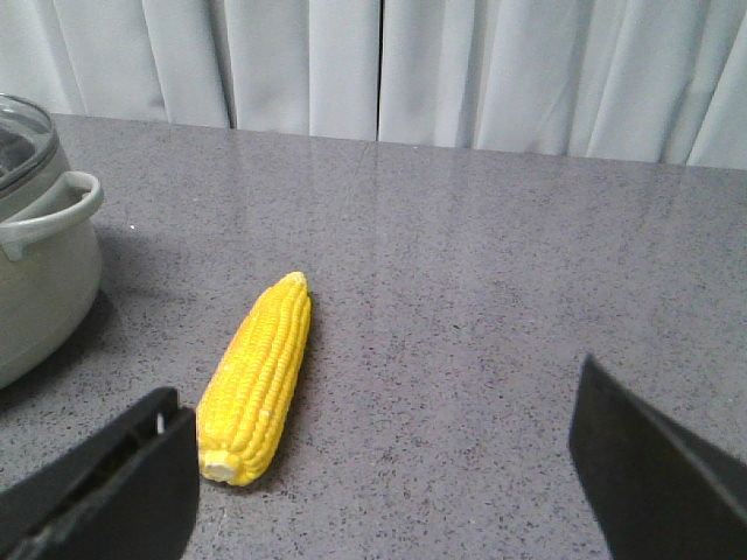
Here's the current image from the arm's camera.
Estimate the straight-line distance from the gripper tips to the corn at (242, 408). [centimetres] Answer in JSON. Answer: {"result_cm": 22.1}
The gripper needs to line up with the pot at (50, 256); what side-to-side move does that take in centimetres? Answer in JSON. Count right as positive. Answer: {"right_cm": -20.5}
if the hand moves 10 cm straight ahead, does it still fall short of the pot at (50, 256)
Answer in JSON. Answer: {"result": true}
